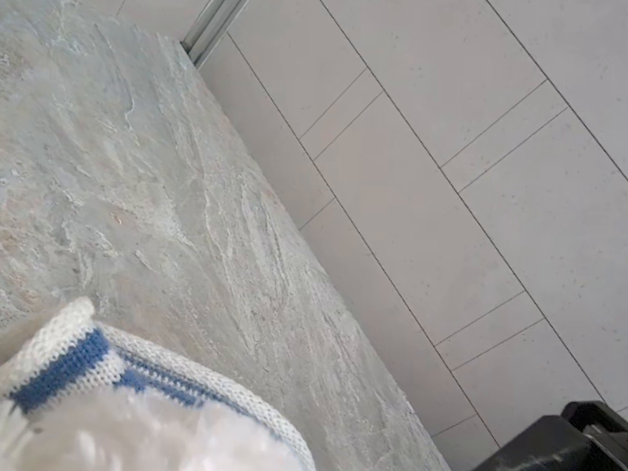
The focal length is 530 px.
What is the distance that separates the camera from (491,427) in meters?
0.733

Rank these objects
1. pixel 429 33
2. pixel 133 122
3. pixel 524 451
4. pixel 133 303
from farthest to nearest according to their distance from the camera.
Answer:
1. pixel 429 33
2. pixel 133 122
3. pixel 133 303
4. pixel 524 451

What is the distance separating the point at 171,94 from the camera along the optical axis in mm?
696

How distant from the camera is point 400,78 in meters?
0.776

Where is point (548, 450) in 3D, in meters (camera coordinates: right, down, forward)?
(0.090, 0.081, 0.225)

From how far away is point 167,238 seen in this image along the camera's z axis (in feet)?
1.645

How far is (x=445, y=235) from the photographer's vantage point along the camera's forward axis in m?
0.754

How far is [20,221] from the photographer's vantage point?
14.35 inches

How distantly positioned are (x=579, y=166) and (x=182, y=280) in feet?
1.545

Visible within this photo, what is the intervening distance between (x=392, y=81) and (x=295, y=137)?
144 mm

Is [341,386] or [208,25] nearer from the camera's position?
[341,386]

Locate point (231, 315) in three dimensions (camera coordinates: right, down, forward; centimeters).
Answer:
(-8.1, 7.3, 50.5)

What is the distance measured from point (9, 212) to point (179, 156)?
0.274 m

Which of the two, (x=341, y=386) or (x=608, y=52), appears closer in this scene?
(x=341, y=386)

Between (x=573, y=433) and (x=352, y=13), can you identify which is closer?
(x=573, y=433)

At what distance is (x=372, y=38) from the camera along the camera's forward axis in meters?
0.790

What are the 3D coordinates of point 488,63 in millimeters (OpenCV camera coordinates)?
(187, -174, 738)

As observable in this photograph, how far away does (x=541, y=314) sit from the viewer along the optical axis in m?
0.714

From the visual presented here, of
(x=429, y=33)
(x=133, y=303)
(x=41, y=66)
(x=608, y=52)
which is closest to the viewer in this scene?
(x=133, y=303)

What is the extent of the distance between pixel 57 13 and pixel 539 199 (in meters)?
0.584

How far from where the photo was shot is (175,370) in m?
0.178

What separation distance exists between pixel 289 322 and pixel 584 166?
0.365 m

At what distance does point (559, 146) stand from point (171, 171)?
43.8cm
